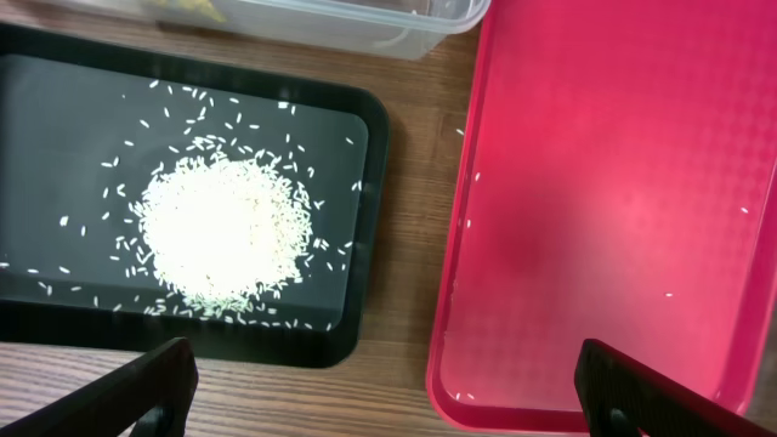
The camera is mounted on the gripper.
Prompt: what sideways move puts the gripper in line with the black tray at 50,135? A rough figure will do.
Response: left by 23 centimetres

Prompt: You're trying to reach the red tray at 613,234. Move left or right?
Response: right

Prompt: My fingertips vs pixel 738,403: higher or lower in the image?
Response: higher

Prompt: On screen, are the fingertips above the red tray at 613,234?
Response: no

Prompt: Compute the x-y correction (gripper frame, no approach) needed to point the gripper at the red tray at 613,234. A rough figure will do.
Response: right by 19 centimetres; down by 8 centimetres

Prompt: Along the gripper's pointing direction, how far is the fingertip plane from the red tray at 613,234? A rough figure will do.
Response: approx. 22 centimetres

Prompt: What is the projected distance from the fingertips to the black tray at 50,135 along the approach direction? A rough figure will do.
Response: approx. 19 centimetres

